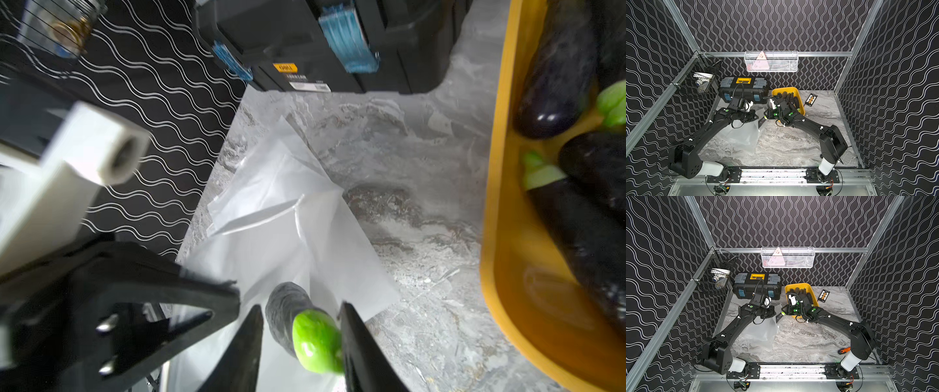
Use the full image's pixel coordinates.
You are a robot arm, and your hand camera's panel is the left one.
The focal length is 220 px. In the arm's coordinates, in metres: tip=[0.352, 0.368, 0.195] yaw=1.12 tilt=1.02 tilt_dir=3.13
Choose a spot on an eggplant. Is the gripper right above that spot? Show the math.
Eggplant: at (316, 339)
Where the gripper would land: (403, 306)
Error right in the image ≈ 0.009 m (measured in the arm's xy plane; from this camera angle, the point appears left of the landing spot)
Error up in the image ≈ -0.007 m
Image right, in the arm's axes = (cos(yaw), sin(yaw)) = (cos(1.12), sin(1.12)) = (0.436, 0.900)
Image up, in the arm's axes = (-sin(yaw), cos(yaw)) = (-0.900, 0.436)
Move = error right × image right + error up × image up = 0.009 × (0.436, 0.900) + (-0.007) × (-0.900, 0.436) = (0.010, 0.005) m
Goal = tip + move = (0.352, 0.368) + (0.010, 0.005) = (0.362, 0.373) m
Length of the move = √(0.010² + 0.005²) = 0.011 m
Lined up (within 0.02 m)? 0.011 < 0.02, so yes
